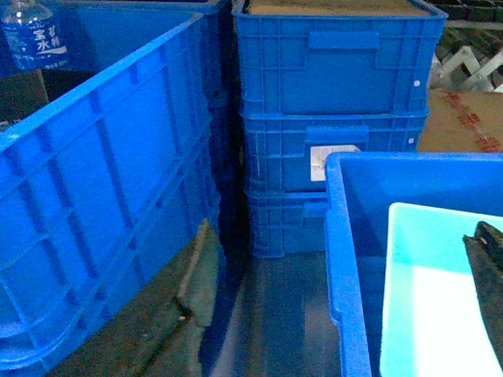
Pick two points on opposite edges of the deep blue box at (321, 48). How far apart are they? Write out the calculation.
Real size ≈ 30.1 cm
Opposite edges: (239, 45), (432, 54)
Size in the image = √((432 - 239)² + (54 - 45)²) = 193 px
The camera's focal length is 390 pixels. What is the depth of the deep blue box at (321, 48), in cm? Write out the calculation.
Depth = focal length · real size / size in the image = 390 · 30.1 / 193 = 60.8 cm
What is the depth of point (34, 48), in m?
0.509
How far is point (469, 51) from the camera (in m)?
1.106
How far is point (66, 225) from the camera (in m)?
0.300
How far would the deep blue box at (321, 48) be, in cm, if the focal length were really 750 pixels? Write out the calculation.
Depth = focal length · real size / size in the image = 750 · 30.1 / 193 = 117.0 cm
